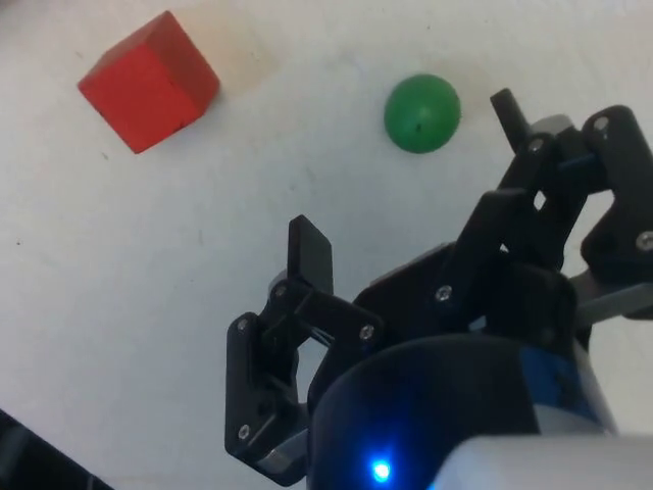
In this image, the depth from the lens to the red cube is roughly 328 mm.
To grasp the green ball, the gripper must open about 43 mm.
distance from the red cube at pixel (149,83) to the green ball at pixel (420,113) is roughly 146 mm
